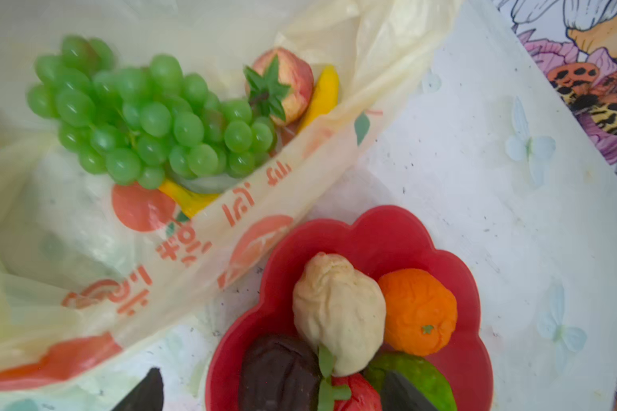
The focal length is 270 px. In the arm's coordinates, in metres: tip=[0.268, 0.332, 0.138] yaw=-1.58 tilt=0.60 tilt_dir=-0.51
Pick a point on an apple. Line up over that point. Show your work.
Apple: at (295, 73)
Going straight down, the gripper lands at: (230, 326)
Error right in the picture ~ 0.046 m
Error up in the picture ~ 0.163 m
Picture right, in the arm's axes = (cos(yaw), sin(yaw)) = (cos(-1.58), sin(-1.58)) = (-0.009, -1.000)
Picture up, in the arm's axes = (-sin(yaw), cos(yaw)) = (1.000, -0.009)
Move = error right * picture right + error up * picture up = 0.046 * (-0.009, -1.000) + 0.163 * (1.000, -0.009) = (0.163, -0.047) m
New position = tip + move = (0.268, 0.332) + (0.163, -0.047) = (0.431, 0.285) m
Distance to move = sqrt(0.163**2 + (-0.047)**2) = 0.170 m
Lined up before moving (within 0.02 m)? 0.170 >= 0.02, so no
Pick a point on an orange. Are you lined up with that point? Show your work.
Orange: at (420, 323)
Going straight down, the gripper lands at: (230, 326)
Error right in the picture ~ 0.149 m
Error up in the picture ~ -0.010 m
Picture right, in the arm's axes = (cos(yaw), sin(yaw)) = (cos(-1.58), sin(-1.58)) = (-0.009, -1.000)
Picture up, in the arm's axes = (-sin(yaw), cos(yaw)) = (1.000, -0.009)
Move = error right * picture right + error up * picture up = 0.149 * (-0.009, -1.000) + (-0.010) * (1.000, -0.009) = (-0.011, -0.149) m
New position = tip + move = (0.268, 0.332) + (-0.011, -0.149) = (0.257, 0.183) m
Distance to move = sqrt((-0.011)**2 + (-0.149)**2) = 0.149 m
Lined up (within 0.02 m)? 0.149 >= 0.02, so no
